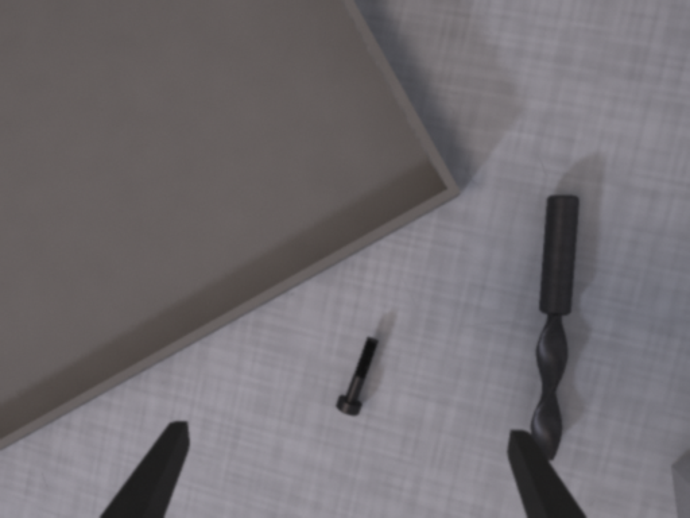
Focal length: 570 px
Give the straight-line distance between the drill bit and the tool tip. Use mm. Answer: 113 millimetres
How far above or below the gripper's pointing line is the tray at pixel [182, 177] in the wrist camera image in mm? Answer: up: 17 millimetres
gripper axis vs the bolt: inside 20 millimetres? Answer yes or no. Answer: no
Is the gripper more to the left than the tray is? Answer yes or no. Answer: no
